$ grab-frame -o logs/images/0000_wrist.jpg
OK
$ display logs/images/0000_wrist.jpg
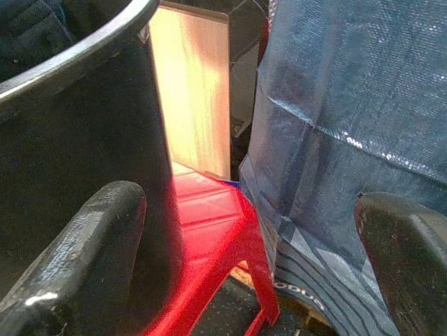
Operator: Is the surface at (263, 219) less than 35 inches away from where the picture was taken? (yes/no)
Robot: yes
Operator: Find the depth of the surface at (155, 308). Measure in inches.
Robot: 12.4
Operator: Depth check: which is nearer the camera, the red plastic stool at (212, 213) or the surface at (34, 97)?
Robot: surface at (34, 97)
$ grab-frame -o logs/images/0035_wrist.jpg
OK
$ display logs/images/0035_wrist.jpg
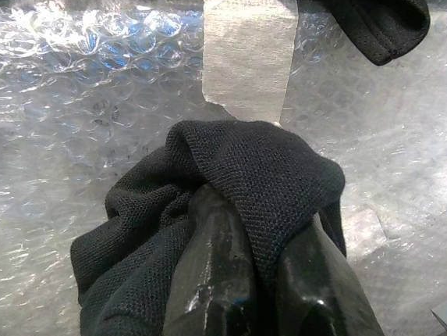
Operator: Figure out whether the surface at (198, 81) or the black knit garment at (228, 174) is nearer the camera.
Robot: black knit garment at (228, 174)
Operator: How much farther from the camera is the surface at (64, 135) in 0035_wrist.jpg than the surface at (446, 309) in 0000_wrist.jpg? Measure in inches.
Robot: 1.9
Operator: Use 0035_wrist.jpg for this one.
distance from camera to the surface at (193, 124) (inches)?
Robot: 3.6
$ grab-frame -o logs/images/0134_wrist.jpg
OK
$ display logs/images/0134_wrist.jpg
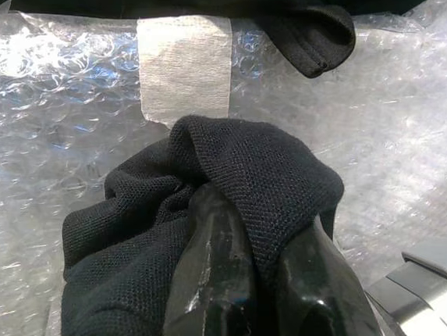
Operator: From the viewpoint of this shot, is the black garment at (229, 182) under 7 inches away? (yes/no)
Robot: yes
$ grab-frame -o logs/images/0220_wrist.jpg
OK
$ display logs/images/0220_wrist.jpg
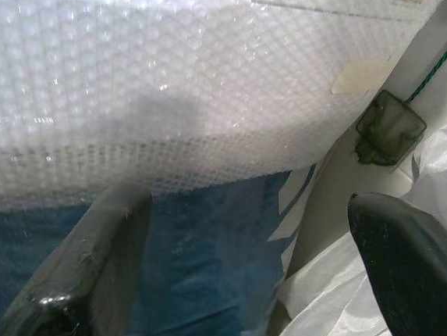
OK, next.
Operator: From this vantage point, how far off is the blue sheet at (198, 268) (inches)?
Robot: 14.4
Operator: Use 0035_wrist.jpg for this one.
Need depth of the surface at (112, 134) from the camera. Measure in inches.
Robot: 4.4
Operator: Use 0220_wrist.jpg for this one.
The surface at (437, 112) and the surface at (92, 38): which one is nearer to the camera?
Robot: surface at (92, 38)
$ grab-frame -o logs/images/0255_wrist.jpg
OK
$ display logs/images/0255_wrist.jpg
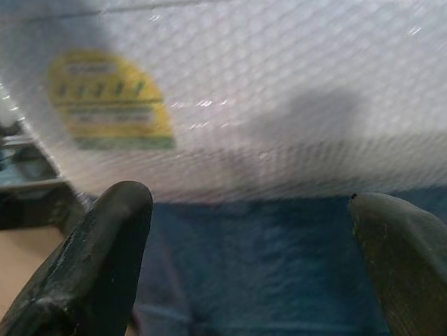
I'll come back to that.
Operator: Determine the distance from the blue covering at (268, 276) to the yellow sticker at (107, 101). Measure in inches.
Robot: 9.5
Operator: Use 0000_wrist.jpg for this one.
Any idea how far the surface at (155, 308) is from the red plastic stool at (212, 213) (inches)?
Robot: 5.1
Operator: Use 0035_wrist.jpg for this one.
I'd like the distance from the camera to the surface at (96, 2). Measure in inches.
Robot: 3.9
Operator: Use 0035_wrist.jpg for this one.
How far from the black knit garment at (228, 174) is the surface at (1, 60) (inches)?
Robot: 3.3
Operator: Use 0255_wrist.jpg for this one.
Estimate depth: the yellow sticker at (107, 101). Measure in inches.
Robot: 8.3
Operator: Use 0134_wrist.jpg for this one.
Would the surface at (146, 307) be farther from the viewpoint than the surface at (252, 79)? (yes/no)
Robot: no
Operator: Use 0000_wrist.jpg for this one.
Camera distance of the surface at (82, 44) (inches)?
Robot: 5.4
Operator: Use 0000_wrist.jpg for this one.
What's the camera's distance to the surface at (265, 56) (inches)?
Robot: 18.4
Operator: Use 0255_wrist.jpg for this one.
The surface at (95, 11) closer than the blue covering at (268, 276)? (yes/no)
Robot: yes
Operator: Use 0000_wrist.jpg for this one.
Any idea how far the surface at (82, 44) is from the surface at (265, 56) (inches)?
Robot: 14.6
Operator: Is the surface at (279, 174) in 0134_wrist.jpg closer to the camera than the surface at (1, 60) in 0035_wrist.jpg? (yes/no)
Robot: yes
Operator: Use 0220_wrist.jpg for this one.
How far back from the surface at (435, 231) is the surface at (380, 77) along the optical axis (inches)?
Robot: 9.5
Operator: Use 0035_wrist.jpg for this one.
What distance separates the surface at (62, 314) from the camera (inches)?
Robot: 5.2
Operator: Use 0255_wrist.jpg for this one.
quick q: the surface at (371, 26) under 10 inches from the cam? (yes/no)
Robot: yes
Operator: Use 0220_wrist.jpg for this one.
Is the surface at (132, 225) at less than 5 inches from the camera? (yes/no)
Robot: yes
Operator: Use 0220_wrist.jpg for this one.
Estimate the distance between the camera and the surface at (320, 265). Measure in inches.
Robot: 20.5
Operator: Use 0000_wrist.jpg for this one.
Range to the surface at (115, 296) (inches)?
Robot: 2.9
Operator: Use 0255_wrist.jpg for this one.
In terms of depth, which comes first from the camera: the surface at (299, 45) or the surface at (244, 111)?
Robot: surface at (299, 45)
